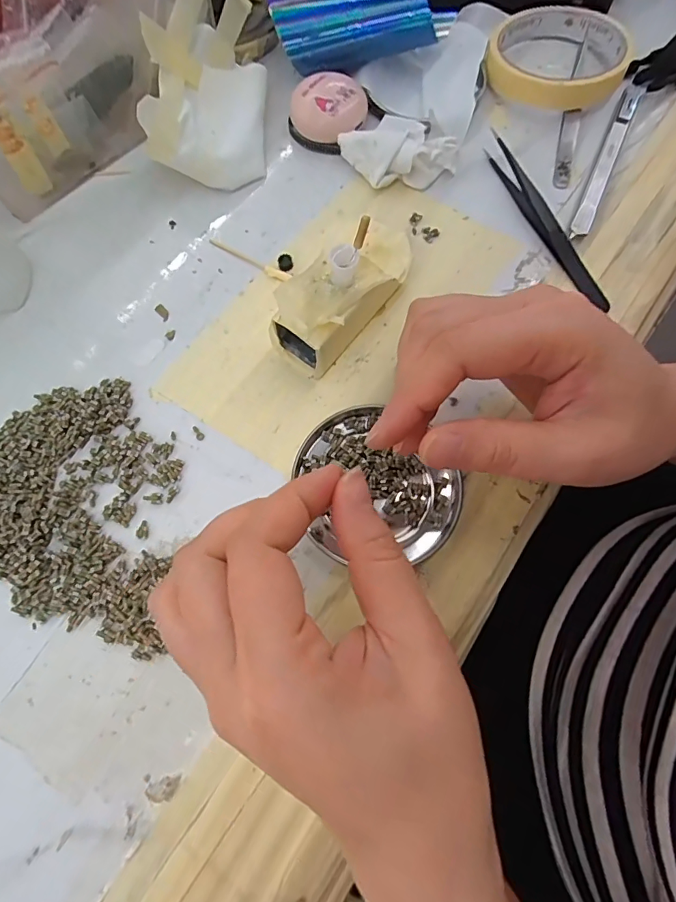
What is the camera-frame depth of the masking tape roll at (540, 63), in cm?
30.1
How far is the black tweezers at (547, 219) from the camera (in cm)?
26.8
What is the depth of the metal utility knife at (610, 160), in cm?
28.2
